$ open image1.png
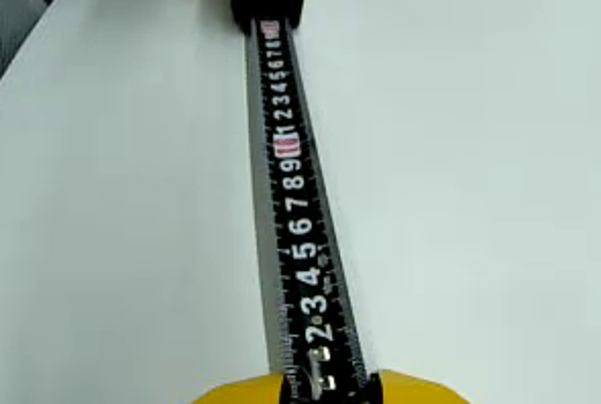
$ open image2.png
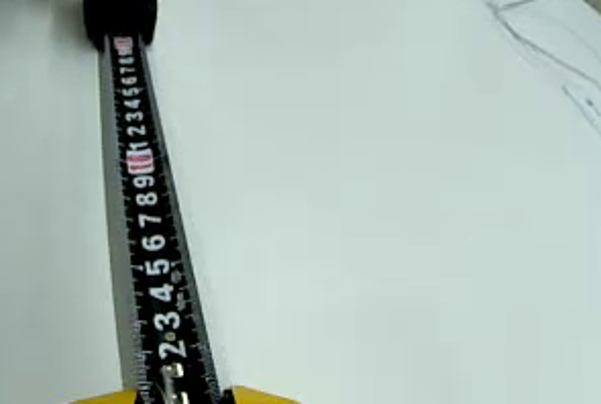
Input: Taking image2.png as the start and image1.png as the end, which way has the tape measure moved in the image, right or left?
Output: right
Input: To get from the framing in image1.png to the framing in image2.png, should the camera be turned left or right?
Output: right
